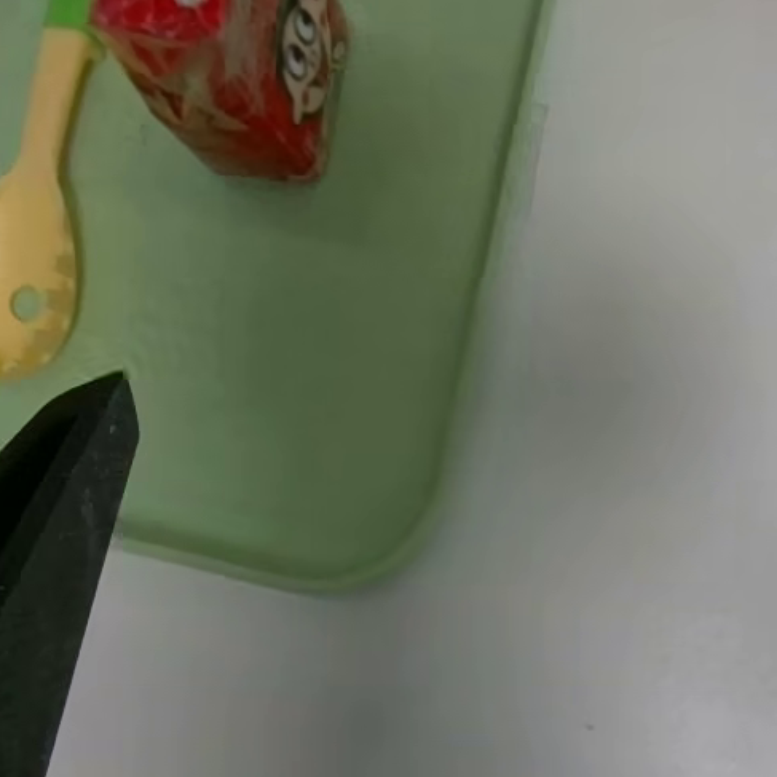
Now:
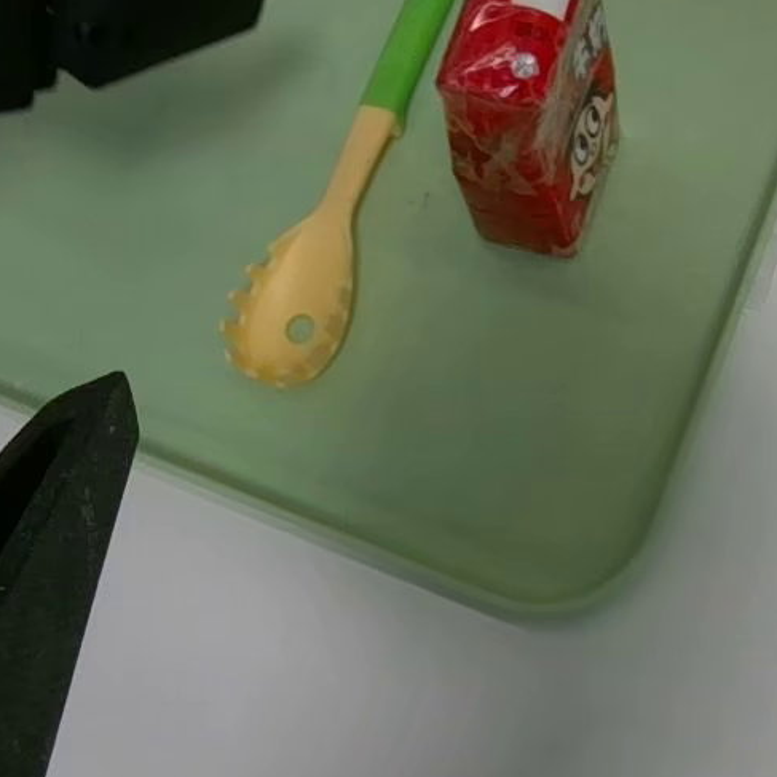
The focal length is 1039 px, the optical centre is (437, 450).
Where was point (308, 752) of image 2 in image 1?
[118, 772]
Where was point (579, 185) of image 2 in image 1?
[303, 104]
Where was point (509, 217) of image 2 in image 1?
[228, 152]
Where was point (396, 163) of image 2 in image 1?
[101, 92]
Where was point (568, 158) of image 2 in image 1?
[281, 77]
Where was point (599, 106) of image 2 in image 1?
[309, 6]
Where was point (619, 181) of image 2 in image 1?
[354, 85]
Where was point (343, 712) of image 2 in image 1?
[148, 724]
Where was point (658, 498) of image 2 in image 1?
[445, 442]
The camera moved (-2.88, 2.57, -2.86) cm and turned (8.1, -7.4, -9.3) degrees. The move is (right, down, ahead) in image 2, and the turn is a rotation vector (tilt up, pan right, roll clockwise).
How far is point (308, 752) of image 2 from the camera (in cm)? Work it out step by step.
In image 1: (118, 772)
Lens distortion: small
Without the rotation = (118, 772) rotated by (-8.1, 7.4, 9.3) degrees = (187, 879)
Disparity in y = 879 − 752 = 127 px
Pixels from centre = 879 − 450 = 429 px
Depth = (focal length × move down − pixels from centre × move ahead) / disparity = (1039 × 2.57 − 429 × (-2.86)) / 127 = (2670.23 − (-1226.94)) / 127 = 3897.17 / 127 = 30.7 cm
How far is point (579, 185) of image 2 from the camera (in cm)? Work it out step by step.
In image 1: (303, 104)
Lens distortion: small
Without the rotation = (303, 104) rotated by (-8.1, 7.4, 9.3) degrees = (484, 256)
Disparity in x = 484 − 579 = -95 px
Pixels from centre = 484 − 437 = 47 px
Depth = (focal length × move right − pixels from centre × move ahead) / disparity = (1039 × (-2.88) − 47 × (-2.86)) / (-95) = (-2992.32 − (-134.42)) / (-95) = -2857.9 / (-95) = 30.1 cm
